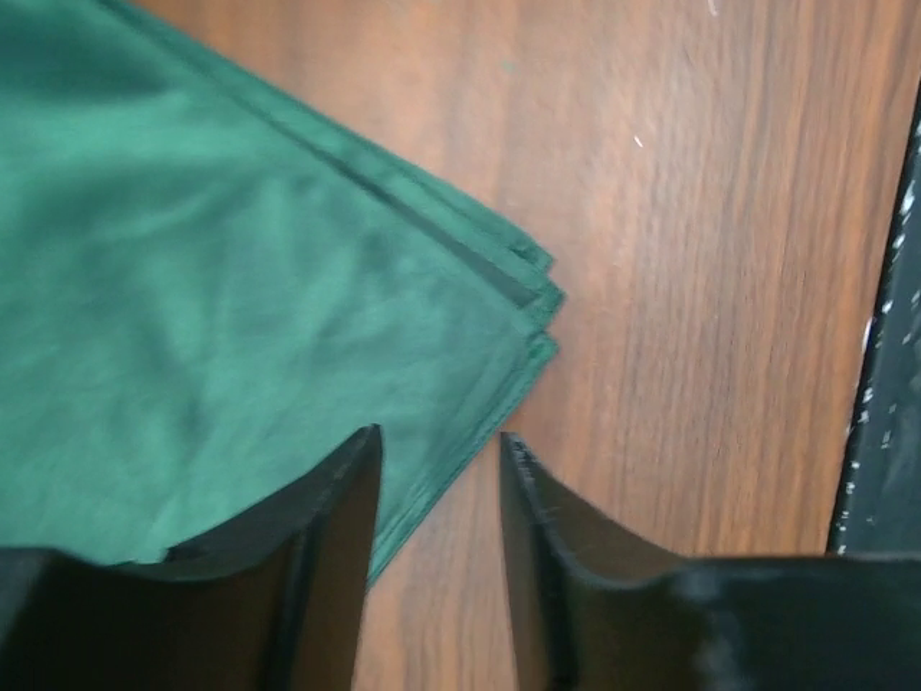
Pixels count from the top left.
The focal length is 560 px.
The cloth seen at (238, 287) lies to the gripper's left.
Looking through the camera, the cloth is about 8.3in away.
